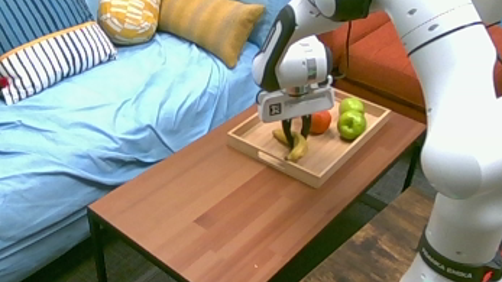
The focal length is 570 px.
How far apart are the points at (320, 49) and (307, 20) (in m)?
0.178
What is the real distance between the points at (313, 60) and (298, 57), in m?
0.033
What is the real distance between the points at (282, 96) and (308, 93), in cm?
6.9
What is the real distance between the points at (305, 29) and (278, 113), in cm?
35.4
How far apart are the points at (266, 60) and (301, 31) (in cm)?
13.9
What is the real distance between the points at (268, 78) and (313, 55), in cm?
11.4
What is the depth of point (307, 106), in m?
1.456
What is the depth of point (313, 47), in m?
1.281
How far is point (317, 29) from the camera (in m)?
1.122
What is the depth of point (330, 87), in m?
1.439
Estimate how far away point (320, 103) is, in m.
1.462
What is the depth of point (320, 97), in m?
1.454
